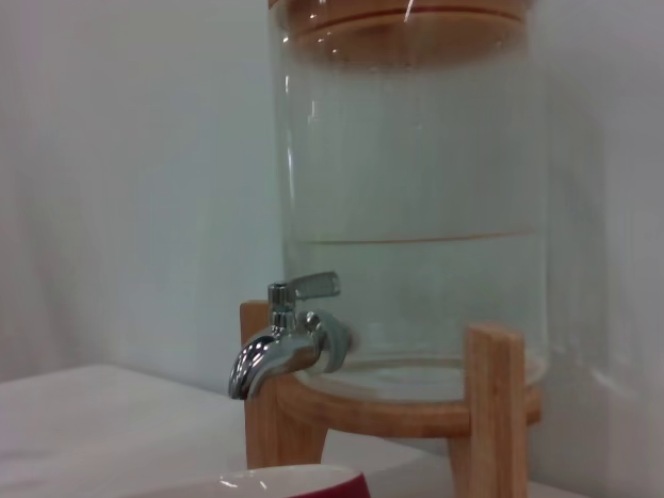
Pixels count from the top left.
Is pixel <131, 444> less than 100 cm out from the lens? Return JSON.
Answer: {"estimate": true}
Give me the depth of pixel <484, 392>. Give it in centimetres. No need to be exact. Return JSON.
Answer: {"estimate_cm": 29}
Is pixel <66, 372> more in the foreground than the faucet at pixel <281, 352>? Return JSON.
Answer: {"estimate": false}
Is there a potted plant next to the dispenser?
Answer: No, there is no potted plant in view.
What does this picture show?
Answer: A clear drink dispenser with a shiny metal tap sits on a wooden stand on a white surface, with the rim of a red and white object in front.
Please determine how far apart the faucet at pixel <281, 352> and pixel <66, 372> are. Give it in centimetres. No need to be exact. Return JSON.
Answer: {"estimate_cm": 67}
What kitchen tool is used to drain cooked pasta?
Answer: A colander
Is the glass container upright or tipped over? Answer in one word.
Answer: Upright
